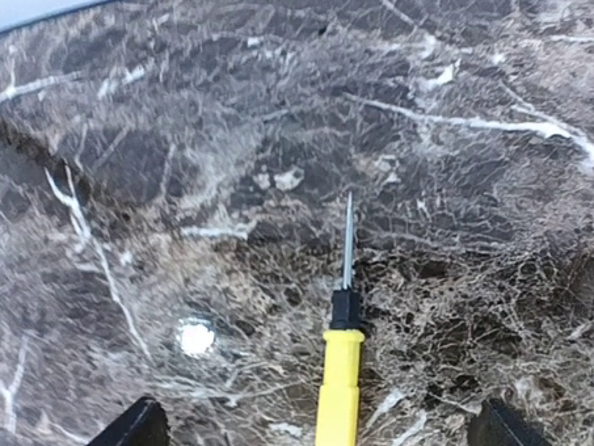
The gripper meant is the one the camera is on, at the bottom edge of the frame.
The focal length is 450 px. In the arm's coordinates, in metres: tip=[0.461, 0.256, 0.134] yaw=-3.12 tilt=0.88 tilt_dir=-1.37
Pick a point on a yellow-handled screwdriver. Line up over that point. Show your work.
Yellow-handled screwdriver: at (338, 392)
Spot straight below the gripper: (373, 405)
Offset right in the image ≈ -0.013 m
Offset up in the image ≈ 0.006 m
Image right, in the arm's axes = (cos(yaw), sin(yaw)) = (cos(-3.12), sin(-3.12)) = (-1.000, -0.022)
Image up, in the arm's axes = (-sin(yaw), cos(yaw)) = (0.022, -1.000)
Move = offset right × image right + offset up × image up = -0.013 × (-1.000, -0.022) + 0.006 × (0.022, -1.000) = (0.013, -0.006) m
New position = tip + move = (0.461, 0.256) + (0.013, -0.006) = (0.474, 0.250) m
Length of the move = √(0.013² + (-0.006)²) = 0.014 m
Lined up already (within 0.02 m)? 0.014 < 0.02, so yes
